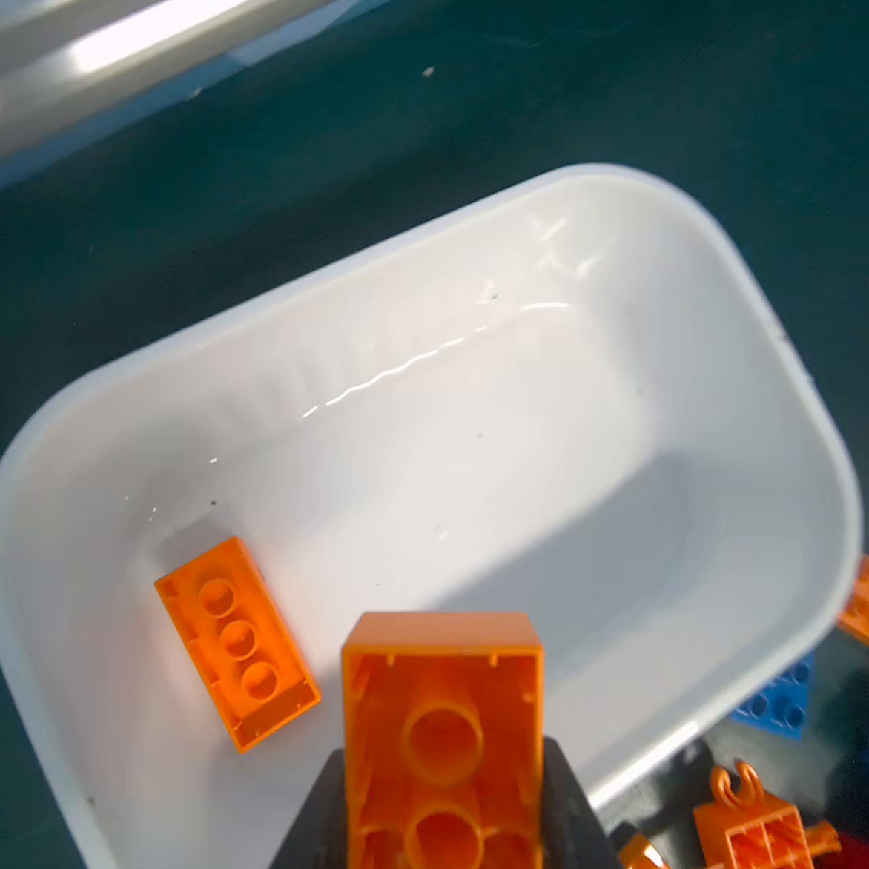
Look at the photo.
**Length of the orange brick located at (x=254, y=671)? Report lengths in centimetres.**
6.2

